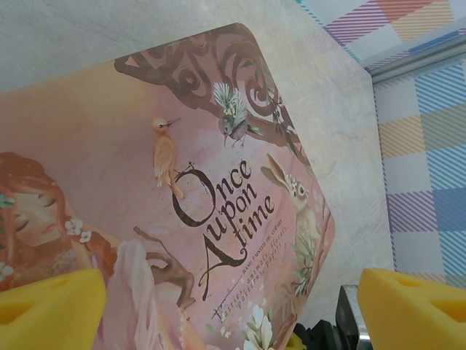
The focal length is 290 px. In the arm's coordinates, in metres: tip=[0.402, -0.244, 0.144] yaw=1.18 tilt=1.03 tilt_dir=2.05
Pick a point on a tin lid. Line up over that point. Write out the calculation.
Tin lid: pixel (182, 183)
Going straight down, the gripper lands at: (161, 277)
Error right in the picture ~ 0.008 m
Error up in the picture ~ 0.042 m
Picture right, in the arm's axes = (cos(yaw), sin(yaw)) = (cos(1.18), sin(1.18)) = (0.381, 0.925)
Picture up, in the arm's axes = (-sin(yaw), cos(yaw)) = (-0.925, 0.381)
Move = error right * picture right + error up * picture up = 0.008 * (0.381, 0.925) + 0.042 * (-0.925, 0.381) = (-0.036, 0.023) m
Target = tip + move = (0.402, -0.244) + (-0.036, 0.023) = (0.366, -0.221) m
Length of the move = sqrt((-0.036)**2 + 0.023**2) = 0.043 m
Lined up before moving (within 0.02 m)? 0.043 >= 0.02, so no
